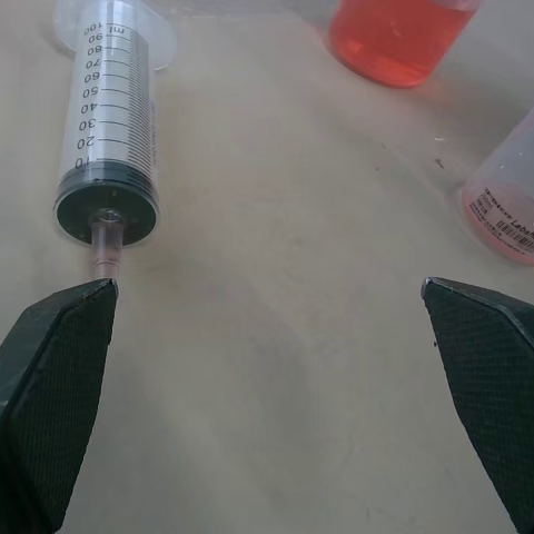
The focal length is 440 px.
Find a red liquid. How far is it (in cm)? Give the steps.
Position in the image: (392, 41)
Edge pixels: (330, 43), (451, 43)
Size in the image = 451 − 330 = 121 px
Real size ≈ 7.2 cm
Distance from the camera = focal length × real size ÷ size in the image = 440 × 7.2 ÷ 121 = 26.2 cm
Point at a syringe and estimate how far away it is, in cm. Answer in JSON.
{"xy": [122, 41], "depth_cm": 18.3}
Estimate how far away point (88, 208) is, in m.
0.136
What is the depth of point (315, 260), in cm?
17.2
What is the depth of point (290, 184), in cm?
19.5
